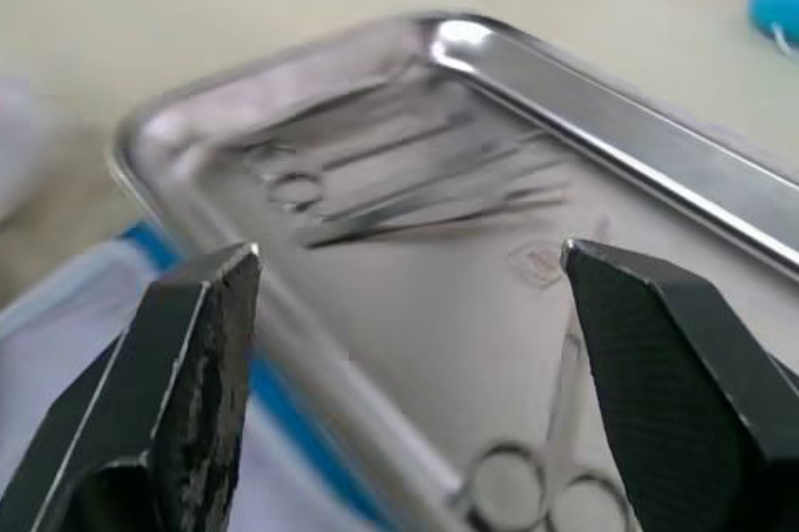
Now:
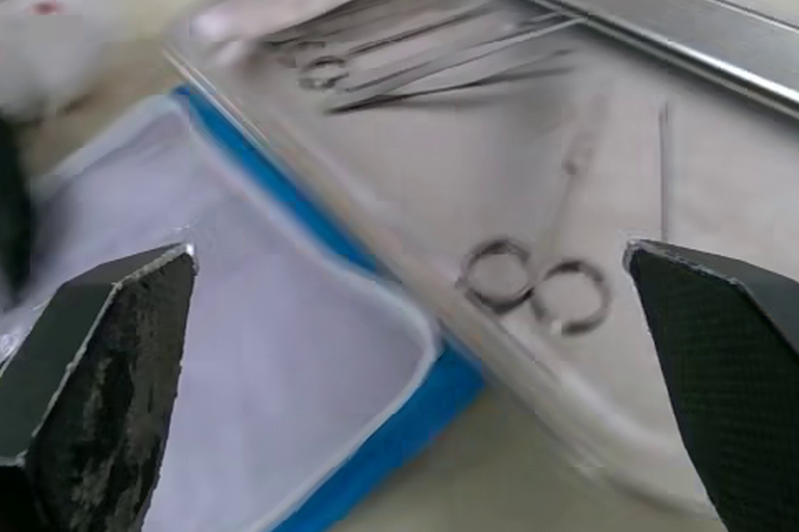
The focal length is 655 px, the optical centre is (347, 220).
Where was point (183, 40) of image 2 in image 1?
[134, 150]
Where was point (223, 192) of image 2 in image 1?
hidden
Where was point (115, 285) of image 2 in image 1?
on the gripper
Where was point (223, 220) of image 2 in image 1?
hidden
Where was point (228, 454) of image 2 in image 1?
out of view
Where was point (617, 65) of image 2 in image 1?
[609, 199]
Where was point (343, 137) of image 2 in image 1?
[320, 283]
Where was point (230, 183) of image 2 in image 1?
hidden
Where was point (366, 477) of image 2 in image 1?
out of view
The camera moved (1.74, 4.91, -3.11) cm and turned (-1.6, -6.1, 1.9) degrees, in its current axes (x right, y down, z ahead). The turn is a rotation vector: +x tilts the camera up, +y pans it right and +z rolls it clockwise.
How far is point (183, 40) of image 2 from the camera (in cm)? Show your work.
Same point in image 1: (134, 150)
Lens distortion: small
Corrected for the turn = (134, 150) rotated by (1.6, 6.1, -1.9) degrees = (206, 139)
Parallax in y = 139 - 40 = 99 px
Pixels from centre = 139 - 220 = -81 px
Depth = (focal length * move down - pixels from centre * move ahead) / parallax = (655 * 4.91 - (-81) * (-3.11)) / 99 = (3216.05 - 251.91) / 99 = 2964.14 / 99 = 29.9 cm
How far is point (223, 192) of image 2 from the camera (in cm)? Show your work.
Same point in image 1: hidden, so can't triangulate
Depth: about 23.5 cm
